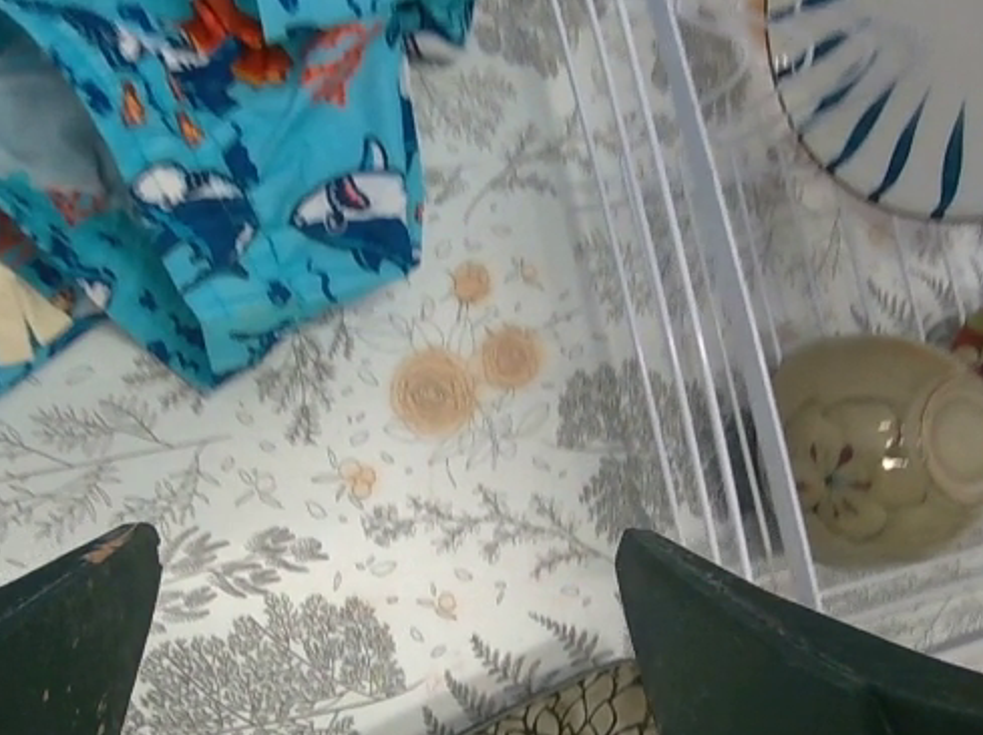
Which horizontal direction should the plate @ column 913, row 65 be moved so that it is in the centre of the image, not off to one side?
left

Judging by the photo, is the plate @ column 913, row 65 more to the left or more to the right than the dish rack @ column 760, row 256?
right

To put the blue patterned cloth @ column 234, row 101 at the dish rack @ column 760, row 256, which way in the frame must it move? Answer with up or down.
down

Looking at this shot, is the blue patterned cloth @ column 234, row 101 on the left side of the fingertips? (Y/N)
Y

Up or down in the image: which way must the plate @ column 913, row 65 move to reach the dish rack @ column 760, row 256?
down

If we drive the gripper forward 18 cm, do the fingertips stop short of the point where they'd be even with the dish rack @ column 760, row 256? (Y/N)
Y

